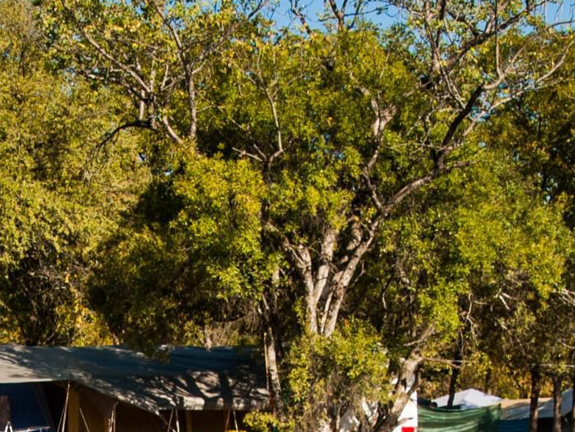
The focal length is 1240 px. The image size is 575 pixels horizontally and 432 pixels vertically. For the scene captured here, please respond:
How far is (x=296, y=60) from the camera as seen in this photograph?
56.0 ft

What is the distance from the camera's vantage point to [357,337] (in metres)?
15.9

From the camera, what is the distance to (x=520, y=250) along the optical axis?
56.3 ft

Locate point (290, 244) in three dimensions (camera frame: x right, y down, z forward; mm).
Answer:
(44, 378, 16683)

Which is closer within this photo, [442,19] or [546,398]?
[442,19]

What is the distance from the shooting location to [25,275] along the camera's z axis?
23.4 metres

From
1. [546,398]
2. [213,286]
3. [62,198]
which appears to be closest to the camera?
[213,286]

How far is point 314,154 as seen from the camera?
16737 millimetres

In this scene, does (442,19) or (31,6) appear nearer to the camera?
(442,19)

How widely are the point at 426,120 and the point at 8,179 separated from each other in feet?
24.6

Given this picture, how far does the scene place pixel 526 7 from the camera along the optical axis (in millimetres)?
16667

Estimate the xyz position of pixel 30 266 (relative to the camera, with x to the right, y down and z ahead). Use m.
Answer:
(-4.82, 0.93, 23.22)

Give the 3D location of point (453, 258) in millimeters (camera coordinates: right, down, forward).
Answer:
(2258, 580, 16859)

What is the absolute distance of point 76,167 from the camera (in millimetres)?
22080

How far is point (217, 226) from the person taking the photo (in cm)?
1561

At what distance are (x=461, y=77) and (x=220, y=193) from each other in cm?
397

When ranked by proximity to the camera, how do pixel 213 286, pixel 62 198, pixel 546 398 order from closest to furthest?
pixel 213 286, pixel 62 198, pixel 546 398

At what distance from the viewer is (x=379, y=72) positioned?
16699 millimetres

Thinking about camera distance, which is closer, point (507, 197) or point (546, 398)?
point (507, 197)

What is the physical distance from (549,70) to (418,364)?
4585mm

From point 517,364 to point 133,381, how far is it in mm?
12050

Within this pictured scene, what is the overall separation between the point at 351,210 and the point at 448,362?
2596mm

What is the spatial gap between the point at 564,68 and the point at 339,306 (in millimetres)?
10691
